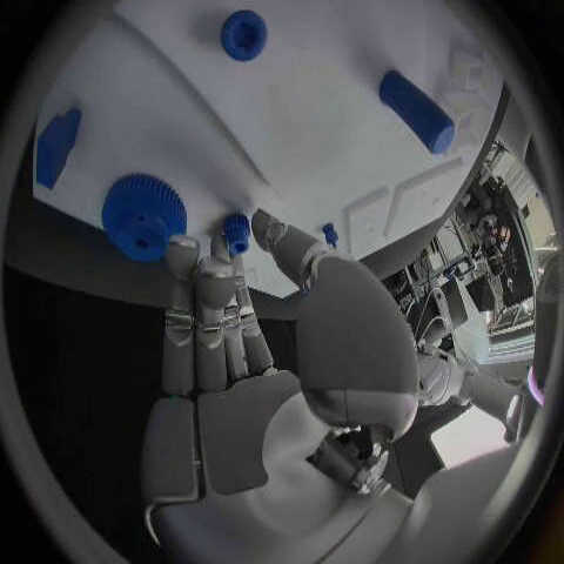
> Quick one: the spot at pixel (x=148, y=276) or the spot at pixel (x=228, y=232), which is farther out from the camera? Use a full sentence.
Of the spot at pixel (x=228, y=232) and the spot at pixel (x=148, y=276), the more distant from the viewpoint is the spot at pixel (x=148, y=276).
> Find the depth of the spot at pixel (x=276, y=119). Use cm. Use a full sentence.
The z-distance from the camera to the spot at pixel (x=276, y=119) is 6.6 cm.
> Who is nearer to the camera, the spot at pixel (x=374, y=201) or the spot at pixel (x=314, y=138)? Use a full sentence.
For the spot at pixel (x=374, y=201) versus the spot at pixel (x=314, y=138), closer to the camera is the spot at pixel (x=314, y=138).
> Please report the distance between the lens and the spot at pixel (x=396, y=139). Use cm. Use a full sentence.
The z-distance from the camera to the spot at pixel (x=396, y=139) is 8.2 cm.
